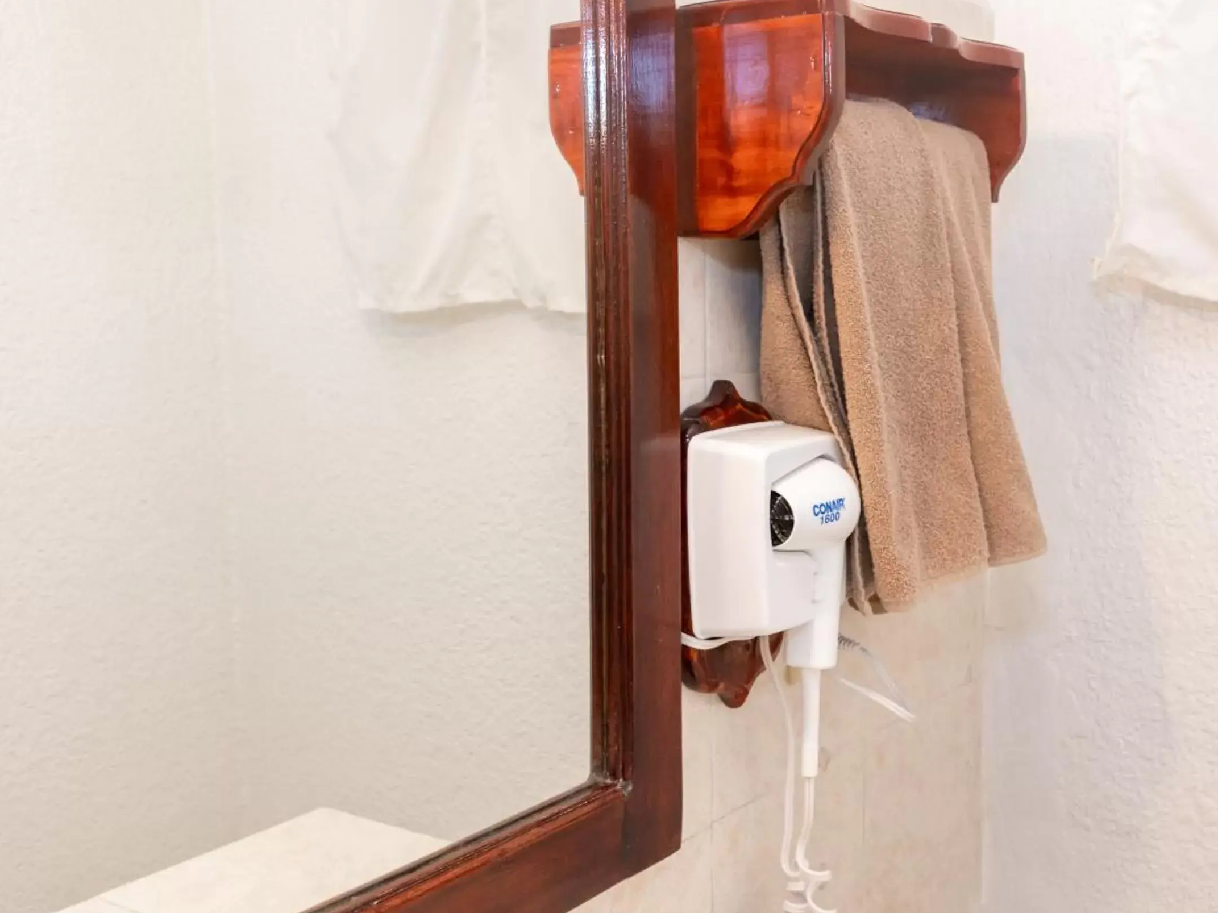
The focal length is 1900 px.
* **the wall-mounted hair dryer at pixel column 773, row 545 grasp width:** 0.12 m
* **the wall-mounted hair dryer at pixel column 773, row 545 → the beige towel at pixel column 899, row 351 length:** 0.19 m
